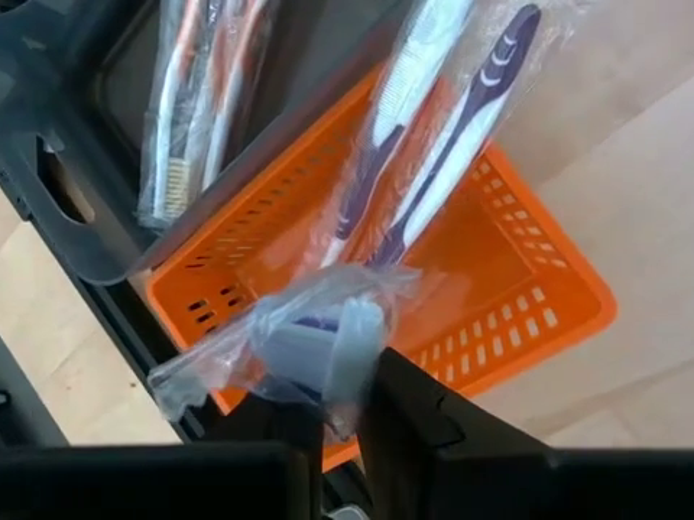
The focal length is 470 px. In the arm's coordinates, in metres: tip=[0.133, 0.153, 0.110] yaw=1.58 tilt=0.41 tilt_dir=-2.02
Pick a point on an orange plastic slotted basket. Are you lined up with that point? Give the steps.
Orange plastic slotted basket: pixel (518, 296)
Going straight down, the gripper lands at: (405, 264)
Gap right in the image ≈ 0.049 m
Gap up in the image ≈ -0.008 m
Image right, in the arm's axes = (cos(yaw), sin(yaw)) = (cos(1.58), sin(1.58)) = (-0.009, 1.000)
Image up, in the arm's axes = (-sin(yaw), cos(yaw)) = (-1.000, -0.009)
Move = gap right × image right + gap up × image up = 0.049 × (-0.009, 1.000) + (-0.008) × (-1.000, -0.009) = (0.008, 0.049) m
Goal = tip + move = (0.133, 0.153) + (0.008, 0.049) = (0.141, 0.202) m
Length of the move = √(0.008² + 0.049²) = 0.050 m
Lined up (within 0.02 m)? 0.050 ≥ 0.02, so no
